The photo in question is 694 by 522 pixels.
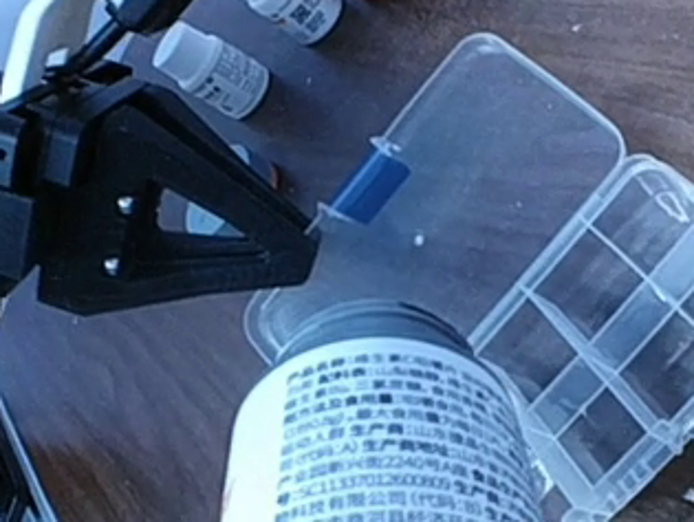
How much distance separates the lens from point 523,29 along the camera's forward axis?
27.2 centimetres

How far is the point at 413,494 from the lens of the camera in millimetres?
90

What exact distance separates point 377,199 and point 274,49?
21.0 cm

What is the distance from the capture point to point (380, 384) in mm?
110

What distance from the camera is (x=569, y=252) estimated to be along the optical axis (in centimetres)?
21.2

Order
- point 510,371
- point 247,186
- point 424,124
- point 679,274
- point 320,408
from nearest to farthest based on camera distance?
point 320,408 → point 679,274 → point 510,371 → point 247,186 → point 424,124

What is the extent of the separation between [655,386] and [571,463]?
30mm

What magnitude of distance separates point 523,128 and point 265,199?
91 mm

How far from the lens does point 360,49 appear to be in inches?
13.88

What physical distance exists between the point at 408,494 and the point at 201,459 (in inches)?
9.63

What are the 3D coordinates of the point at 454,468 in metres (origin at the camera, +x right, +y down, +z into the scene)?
(0.014, 0.028, 0.096)

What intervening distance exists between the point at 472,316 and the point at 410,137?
90 mm

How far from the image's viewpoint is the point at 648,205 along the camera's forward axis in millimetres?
198

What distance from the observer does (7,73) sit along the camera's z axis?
0.20m

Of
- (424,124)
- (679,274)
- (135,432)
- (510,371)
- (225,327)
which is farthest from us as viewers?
(135,432)

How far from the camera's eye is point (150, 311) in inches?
16.09

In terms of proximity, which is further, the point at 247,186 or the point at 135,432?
the point at 135,432

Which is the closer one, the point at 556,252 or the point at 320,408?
the point at 320,408

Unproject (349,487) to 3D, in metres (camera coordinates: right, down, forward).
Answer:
(0.000, 0.029, 0.092)

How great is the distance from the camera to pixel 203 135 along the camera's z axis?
0.24m

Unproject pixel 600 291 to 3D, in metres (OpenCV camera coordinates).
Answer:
(0.070, 0.008, 0.199)

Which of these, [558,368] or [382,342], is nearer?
[382,342]

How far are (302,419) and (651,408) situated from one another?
0.11 metres
